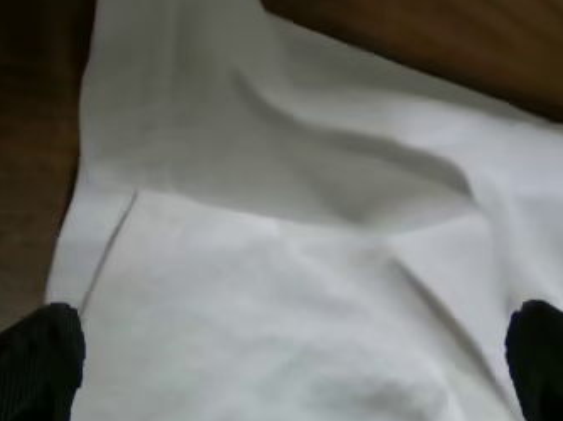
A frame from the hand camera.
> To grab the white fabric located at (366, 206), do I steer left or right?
right
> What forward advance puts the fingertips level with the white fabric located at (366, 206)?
0.085m
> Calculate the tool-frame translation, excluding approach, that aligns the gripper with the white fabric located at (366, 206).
0.024m right, 0.030m down
